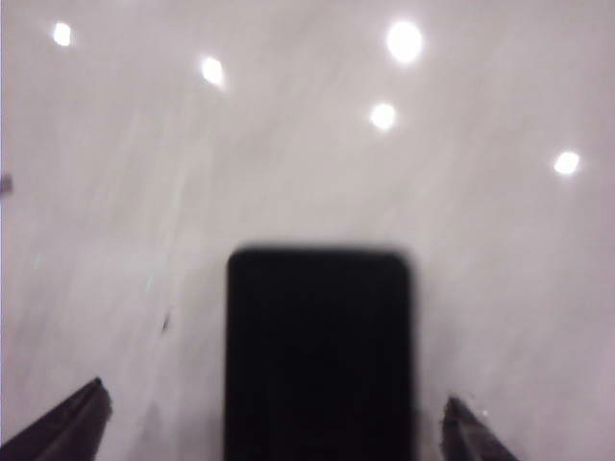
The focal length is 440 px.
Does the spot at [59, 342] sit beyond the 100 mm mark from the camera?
Yes.
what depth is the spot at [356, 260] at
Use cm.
14
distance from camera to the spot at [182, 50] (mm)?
155
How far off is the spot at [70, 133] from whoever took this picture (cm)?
16
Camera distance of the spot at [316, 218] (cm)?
15
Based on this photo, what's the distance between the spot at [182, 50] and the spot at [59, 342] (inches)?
4
